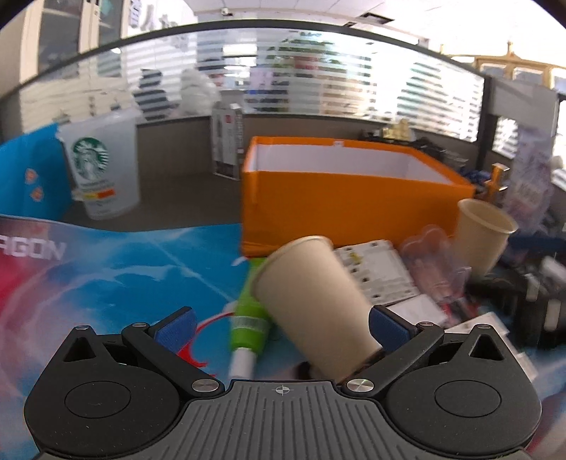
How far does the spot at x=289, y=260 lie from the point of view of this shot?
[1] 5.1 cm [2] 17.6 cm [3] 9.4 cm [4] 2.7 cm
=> 2
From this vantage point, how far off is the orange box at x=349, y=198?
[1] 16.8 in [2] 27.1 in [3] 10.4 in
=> 3
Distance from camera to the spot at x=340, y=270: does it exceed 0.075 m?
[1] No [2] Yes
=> 2
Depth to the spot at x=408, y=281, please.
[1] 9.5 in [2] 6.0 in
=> 1
